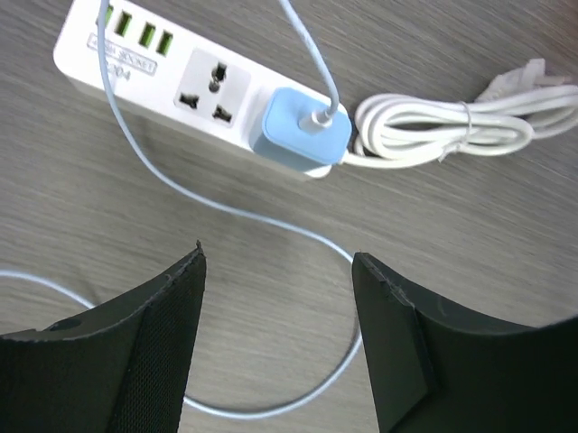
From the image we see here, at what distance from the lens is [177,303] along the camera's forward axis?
0.357 ft

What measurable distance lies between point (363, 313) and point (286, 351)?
12.8cm

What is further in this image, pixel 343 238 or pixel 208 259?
pixel 343 238

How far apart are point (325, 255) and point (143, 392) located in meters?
0.18

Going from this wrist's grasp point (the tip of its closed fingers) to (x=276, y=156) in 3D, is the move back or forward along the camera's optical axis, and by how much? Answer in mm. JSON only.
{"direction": "forward", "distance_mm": 56}

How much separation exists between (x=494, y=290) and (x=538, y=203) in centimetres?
8.4

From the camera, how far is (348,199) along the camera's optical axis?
0.25 meters

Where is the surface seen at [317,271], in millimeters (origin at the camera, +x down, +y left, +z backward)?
(37, -19, -246)

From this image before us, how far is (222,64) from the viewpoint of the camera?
197 mm

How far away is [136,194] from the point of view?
0.703ft

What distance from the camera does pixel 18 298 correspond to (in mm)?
200

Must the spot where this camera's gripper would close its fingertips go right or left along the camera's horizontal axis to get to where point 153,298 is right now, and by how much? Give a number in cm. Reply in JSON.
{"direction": "left", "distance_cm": 3.3}

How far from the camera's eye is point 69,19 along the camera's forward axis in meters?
0.18

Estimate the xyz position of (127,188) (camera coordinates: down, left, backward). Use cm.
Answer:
(-1.8, 9.8, -21.3)

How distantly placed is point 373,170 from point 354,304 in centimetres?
9.7

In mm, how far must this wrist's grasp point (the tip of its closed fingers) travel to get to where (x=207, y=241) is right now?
91

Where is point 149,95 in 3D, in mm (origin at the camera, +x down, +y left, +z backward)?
(-67, 76, -190)

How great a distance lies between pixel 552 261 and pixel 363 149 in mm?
201

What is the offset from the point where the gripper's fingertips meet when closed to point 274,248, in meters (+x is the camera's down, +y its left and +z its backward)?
(0.002, 0.007, -0.088)

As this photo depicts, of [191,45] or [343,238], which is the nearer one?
[191,45]

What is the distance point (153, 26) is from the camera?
0.615 ft

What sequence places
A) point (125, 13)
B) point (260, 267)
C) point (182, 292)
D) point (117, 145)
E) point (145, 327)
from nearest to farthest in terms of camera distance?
point (145, 327) → point (182, 292) → point (125, 13) → point (117, 145) → point (260, 267)

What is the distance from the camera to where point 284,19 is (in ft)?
0.76

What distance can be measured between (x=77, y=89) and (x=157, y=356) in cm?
18.1

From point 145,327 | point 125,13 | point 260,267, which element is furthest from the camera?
point 260,267

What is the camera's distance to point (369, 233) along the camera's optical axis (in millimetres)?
255
